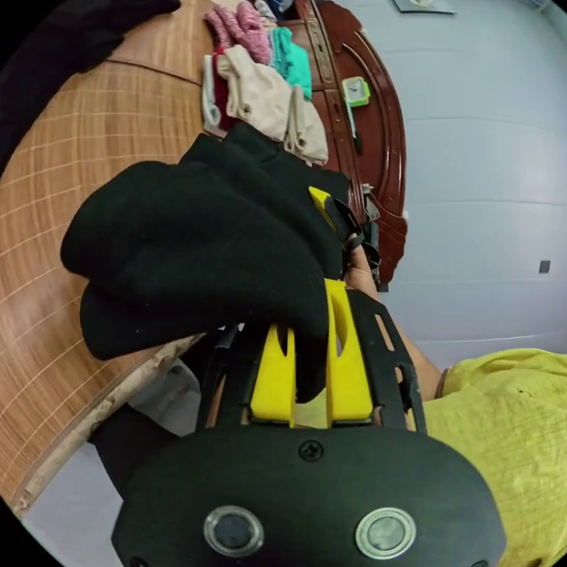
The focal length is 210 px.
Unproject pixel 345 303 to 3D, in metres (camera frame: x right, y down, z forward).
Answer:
(0.030, 0.010, 0.101)

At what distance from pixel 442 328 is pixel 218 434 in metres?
1.505

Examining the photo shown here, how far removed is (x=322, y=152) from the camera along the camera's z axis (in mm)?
662

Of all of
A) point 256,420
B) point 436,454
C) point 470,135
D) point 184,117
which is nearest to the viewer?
point 436,454

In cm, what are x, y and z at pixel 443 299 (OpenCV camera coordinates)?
(95.8, 9.4, 104.1)

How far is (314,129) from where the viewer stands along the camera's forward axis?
0.611 metres

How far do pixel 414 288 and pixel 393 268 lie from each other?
0.221 m

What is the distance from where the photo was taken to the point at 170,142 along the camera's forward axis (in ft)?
1.156

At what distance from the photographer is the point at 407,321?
3.944ft

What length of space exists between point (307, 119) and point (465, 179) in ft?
2.824

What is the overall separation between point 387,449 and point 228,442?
0.043 m

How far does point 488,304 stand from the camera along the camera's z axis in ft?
2.938

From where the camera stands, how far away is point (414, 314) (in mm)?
1164

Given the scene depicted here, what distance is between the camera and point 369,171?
2.968ft

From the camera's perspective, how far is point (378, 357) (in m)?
0.074

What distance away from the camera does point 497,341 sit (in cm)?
92.7

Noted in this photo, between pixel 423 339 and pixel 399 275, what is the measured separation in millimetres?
510

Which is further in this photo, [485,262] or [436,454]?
[485,262]

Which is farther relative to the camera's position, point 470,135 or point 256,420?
point 470,135

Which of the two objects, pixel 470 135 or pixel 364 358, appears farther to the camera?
pixel 470 135

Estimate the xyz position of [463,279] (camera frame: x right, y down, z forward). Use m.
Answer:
(1.028, -0.030, 0.936)

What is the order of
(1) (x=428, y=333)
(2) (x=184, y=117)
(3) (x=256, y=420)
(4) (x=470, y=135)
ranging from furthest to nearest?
1. (1) (x=428, y=333)
2. (4) (x=470, y=135)
3. (2) (x=184, y=117)
4. (3) (x=256, y=420)

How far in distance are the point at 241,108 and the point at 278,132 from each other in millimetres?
194
